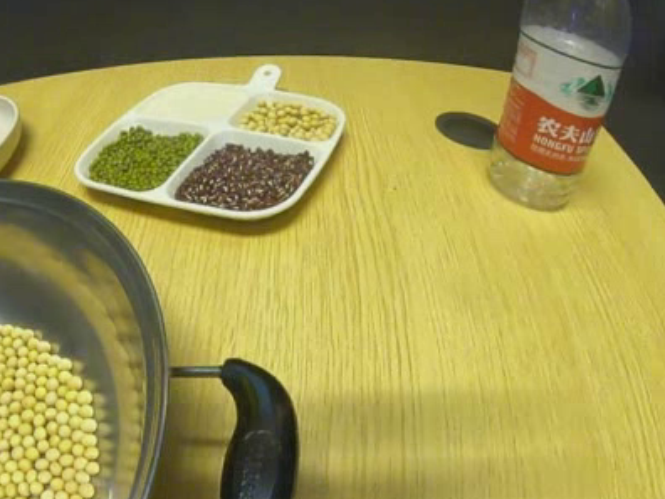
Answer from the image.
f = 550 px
nearer the camera? the surface at (430, 51) or the surface at (481, 262) Answer: The surface at (481, 262).
camera to the surface at (336, 5) distance pls
I need it in inches. Answer: Roughly 20.4 inches.
What's the camera depth reading for the surface at (88, 372)? I need it in inches. Answer: Roughly 8.0 inches.
What's the length of the vector from the surface at (336, 5) to the surface at (88, 372)? I need it in inches. Answer: Roughly 19.2 inches.
distance camera the surface at (551, 78)
I need it in inches. Answer: Roughly 11.1 inches.
Can you measure the surface at (73, 141) to the surface at (551, 78)? I need it in inches. Answer: Roughly 13.9 inches.
Does the surface at (73, 141) lie farther from the camera than the surface at (600, 298)? Reply YES or NO. Answer: YES.
